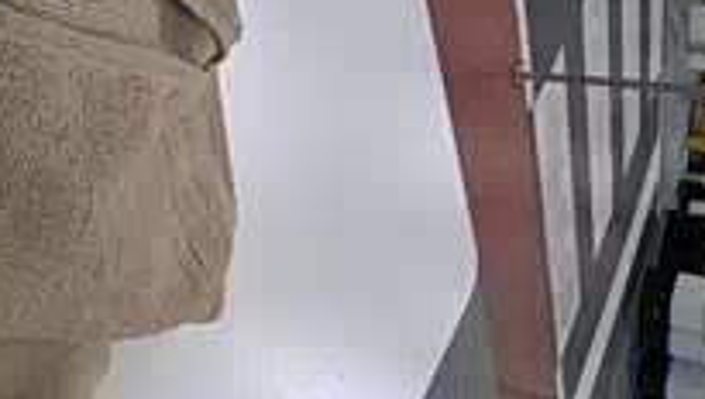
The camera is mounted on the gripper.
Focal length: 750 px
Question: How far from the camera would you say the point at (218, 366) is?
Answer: approximately 45.6 cm

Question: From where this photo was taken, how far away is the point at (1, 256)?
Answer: approximately 22.1 cm

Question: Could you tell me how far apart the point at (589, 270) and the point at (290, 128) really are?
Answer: approximately 532.2 cm

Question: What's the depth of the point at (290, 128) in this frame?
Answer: approximately 48.2 cm

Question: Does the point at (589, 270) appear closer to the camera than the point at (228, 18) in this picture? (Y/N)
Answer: N

